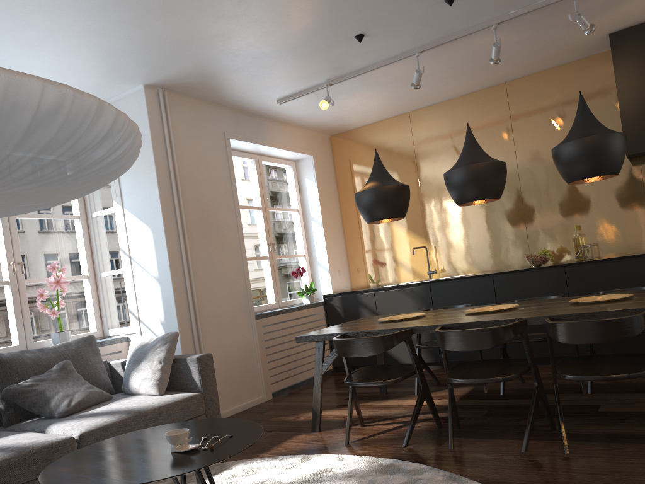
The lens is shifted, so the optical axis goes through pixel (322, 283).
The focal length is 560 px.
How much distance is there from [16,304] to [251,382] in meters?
2.03

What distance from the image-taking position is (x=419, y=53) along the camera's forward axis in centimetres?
449

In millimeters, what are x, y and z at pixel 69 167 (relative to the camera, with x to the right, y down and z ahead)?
(-775, -355, 1706)

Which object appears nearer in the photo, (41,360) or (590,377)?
(590,377)

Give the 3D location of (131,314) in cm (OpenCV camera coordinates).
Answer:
(-162, 26, 472)

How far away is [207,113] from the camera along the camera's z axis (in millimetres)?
5031

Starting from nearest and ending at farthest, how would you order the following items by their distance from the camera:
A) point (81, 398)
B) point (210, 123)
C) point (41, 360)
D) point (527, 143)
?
1. point (81, 398)
2. point (41, 360)
3. point (210, 123)
4. point (527, 143)

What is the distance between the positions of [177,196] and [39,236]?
5022 centimetres

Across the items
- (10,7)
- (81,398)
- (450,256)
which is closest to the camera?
(10,7)

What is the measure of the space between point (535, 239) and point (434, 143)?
1511mm

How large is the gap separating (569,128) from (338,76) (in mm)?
2336

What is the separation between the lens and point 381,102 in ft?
18.9

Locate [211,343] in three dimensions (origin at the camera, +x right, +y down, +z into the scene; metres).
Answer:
(-0.94, 0.50, 4.73)

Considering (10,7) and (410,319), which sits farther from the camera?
(410,319)

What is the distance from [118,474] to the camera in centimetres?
192

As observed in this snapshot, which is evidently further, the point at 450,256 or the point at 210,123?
the point at 450,256

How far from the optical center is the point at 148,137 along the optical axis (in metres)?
4.46

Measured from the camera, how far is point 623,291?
13.4ft

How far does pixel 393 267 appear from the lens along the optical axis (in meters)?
6.52

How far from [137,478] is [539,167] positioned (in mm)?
4995

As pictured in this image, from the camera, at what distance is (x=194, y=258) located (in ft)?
15.4

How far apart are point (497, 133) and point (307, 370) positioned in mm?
3171

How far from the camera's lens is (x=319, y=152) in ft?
21.6
